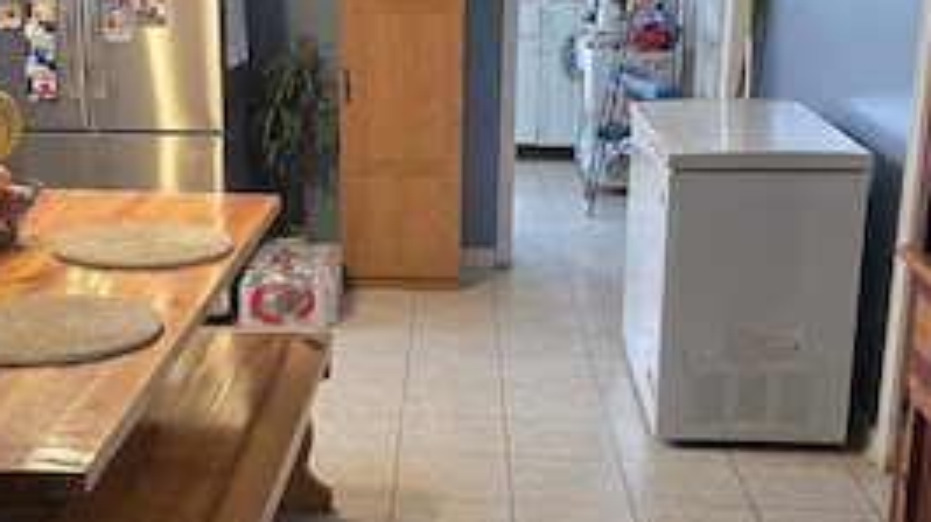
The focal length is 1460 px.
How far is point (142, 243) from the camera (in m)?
3.031
